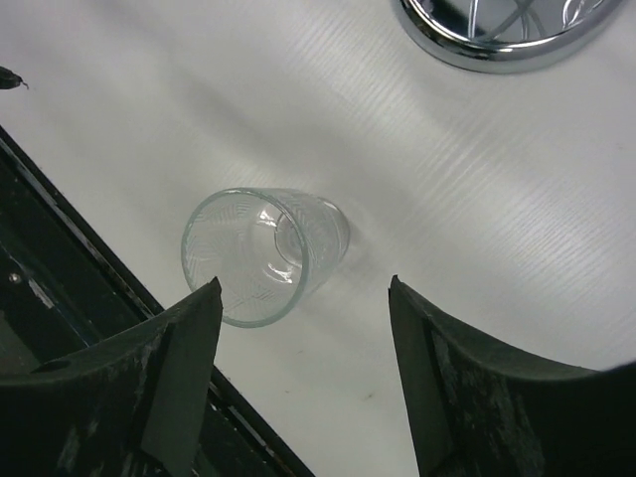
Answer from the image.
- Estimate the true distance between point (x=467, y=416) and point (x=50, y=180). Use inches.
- That's roughly 16.1 inches.
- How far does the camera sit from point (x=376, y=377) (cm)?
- Estimated at 29.3 centimetres.
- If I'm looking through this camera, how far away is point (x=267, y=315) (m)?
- About 0.203 metres from the camera.
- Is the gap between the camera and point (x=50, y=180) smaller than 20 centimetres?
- No
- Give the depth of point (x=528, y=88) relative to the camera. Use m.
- Point (x=528, y=88) sits about 0.242 metres away.
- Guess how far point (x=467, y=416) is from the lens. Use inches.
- It's 2.8 inches away.
